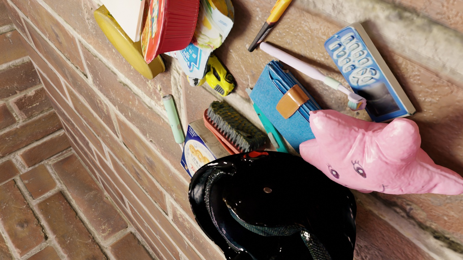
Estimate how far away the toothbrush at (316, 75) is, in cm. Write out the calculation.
Opposite edges: (264, 42), (364, 108)
Real size across the line of sight ≈ 16.1 cm
Size in the image = √((364 - 264)² + (108 - 42)²) = 120 px
Focal length ≈ 330 px
Depth = focal length × real size / size in the image = 330 × 16.1 / 120 = 44.3 cm
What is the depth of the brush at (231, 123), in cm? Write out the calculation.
Opposite edges: (210, 103), (263, 147)
Real size across the line of sight ≈ 13.6 cm
Size in the image = √((263 - 210)² + (147 - 103)²) = 69 px
Depth = focal length × real size / size in the image = 330 × 13.6 / 69 = 65.0 cm
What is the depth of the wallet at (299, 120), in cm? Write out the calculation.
Opposite edges: (260, 75), (314, 137)
Real size across the line of sight ≈ 12.8 cm
Size in the image = √((314 - 260)² + (137 - 75)²) = 82 px
Depth = focal length × real size / size in the image = 330 × 12.8 / 82 = 51.5 cm
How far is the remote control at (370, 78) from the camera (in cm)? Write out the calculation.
Opposite edges: (340, 30), (397, 117)
Real size across the line of sight ≈ 12.2 cm
Size in the image = √((397 - 340)² + (117 - 30)²) = 104 px
Depth = focal length × real size / size in the image = 330 × 12.2 / 104 = 38.7 cm
